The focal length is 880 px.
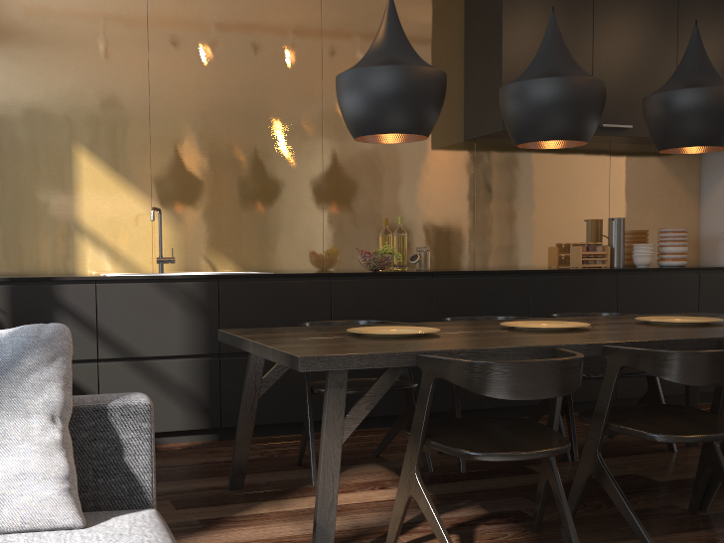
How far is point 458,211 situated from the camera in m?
5.91

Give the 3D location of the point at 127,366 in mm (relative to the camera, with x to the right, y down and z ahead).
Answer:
(-1199, 487, 4412)

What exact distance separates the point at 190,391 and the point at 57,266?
1.14 meters

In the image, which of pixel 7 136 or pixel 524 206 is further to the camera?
pixel 524 206

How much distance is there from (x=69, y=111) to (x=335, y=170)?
1.64 meters

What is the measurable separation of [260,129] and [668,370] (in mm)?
3244

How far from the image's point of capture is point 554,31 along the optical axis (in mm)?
3545

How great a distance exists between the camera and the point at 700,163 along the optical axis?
6649 millimetres

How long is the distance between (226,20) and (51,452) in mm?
4037

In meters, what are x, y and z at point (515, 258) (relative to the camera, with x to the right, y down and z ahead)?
(1.05, -0.08, 6.07)

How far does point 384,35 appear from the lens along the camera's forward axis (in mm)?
3259

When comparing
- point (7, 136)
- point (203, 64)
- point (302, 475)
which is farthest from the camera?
point (203, 64)

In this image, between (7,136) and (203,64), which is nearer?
(7,136)

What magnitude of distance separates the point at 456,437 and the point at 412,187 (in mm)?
3184

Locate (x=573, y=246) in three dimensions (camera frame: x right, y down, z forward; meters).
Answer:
(1.44, -0.16, 6.12)

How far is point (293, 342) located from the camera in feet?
9.87

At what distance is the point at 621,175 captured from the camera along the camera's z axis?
639 centimetres

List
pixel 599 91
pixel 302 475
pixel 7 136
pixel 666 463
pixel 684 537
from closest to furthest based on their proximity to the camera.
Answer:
pixel 684 537
pixel 599 91
pixel 302 475
pixel 666 463
pixel 7 136

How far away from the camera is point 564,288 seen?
539cm

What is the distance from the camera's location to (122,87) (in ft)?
16.6

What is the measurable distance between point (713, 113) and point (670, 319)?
35.4 inches

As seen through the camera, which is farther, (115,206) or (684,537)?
(115,206)

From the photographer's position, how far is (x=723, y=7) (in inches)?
240
